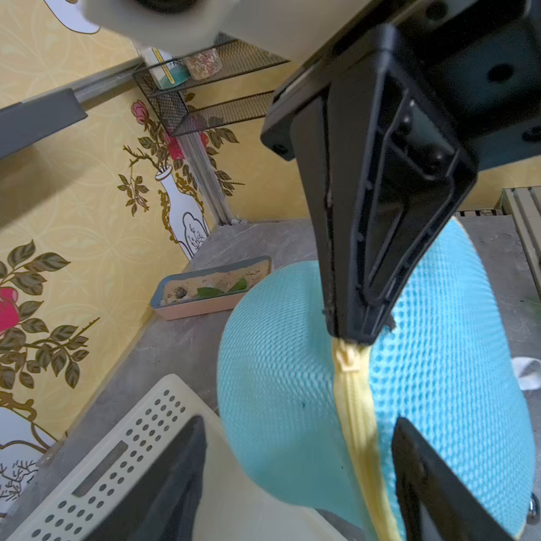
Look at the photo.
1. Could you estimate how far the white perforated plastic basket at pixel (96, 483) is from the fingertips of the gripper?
43 cm
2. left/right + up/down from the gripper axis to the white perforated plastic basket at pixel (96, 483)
25 cm left / 32 cm down
